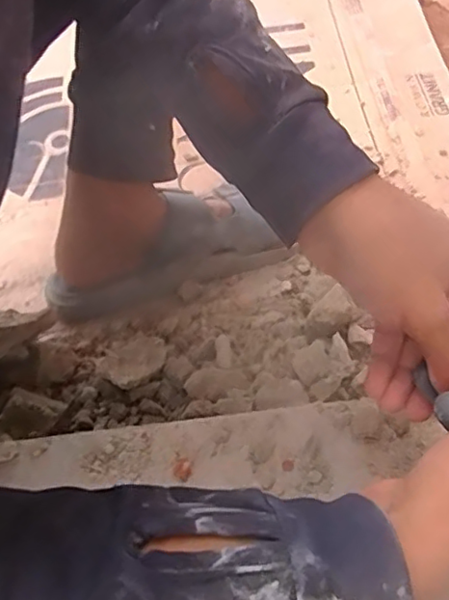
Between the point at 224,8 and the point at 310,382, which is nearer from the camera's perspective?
the point at 224,8

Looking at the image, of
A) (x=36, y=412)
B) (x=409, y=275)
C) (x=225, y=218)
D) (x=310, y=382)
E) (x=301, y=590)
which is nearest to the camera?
(x=301, y=590)

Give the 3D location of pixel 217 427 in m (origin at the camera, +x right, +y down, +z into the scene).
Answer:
(-0.003, 0.081, 0.395)

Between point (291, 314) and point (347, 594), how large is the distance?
0.32 m

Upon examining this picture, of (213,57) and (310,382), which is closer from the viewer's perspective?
(213,57)

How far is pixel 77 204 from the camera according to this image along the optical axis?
536 mm

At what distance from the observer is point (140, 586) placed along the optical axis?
191 millimetres

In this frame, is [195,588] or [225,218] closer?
[195,588]

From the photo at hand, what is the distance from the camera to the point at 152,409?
46.9 centimetres

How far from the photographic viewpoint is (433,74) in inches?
29.20

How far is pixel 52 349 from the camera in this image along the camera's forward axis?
50.2 centimetres

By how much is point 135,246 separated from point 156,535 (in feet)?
1.20

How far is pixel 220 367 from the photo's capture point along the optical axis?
45.4cm

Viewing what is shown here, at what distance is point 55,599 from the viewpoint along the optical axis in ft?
0.61

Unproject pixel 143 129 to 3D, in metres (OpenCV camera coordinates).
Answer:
(-0.063, -0.135, 0.482)

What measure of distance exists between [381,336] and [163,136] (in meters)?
0.27

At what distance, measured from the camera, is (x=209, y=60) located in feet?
0.84

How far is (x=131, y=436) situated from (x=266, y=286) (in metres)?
0.20

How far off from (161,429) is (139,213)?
209 millimetres

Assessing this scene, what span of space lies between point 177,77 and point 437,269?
0.483ft

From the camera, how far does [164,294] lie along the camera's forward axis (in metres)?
0.56

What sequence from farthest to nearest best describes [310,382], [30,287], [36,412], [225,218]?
[30,287], [225,218], [36,412], [310,382]

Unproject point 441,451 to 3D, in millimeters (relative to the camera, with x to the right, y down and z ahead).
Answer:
(83, 57, 224)
